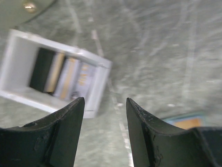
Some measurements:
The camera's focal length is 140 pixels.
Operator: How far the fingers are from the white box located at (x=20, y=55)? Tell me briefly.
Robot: The white box located at (x=20, y=55) sits 22.0 cm from the gripper's fingertips.
